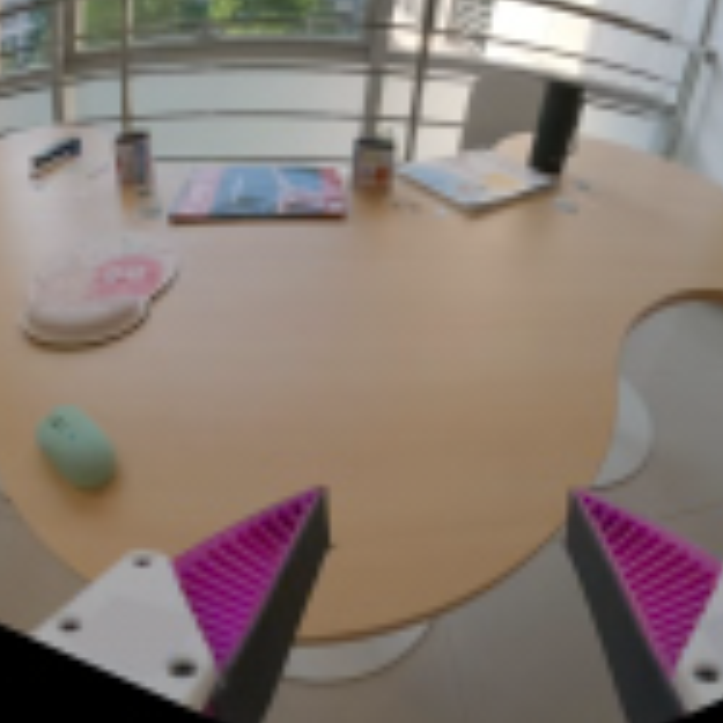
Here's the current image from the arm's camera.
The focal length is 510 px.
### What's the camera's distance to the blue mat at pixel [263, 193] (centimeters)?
~78.8 cm

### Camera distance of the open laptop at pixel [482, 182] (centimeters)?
~88.3 cm

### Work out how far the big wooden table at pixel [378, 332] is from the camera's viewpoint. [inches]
~22.2 in

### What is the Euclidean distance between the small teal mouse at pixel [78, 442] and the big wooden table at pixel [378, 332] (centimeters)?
~34.0 cm

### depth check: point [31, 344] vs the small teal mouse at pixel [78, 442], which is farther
Point [31, 344]

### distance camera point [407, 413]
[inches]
~18.9 in

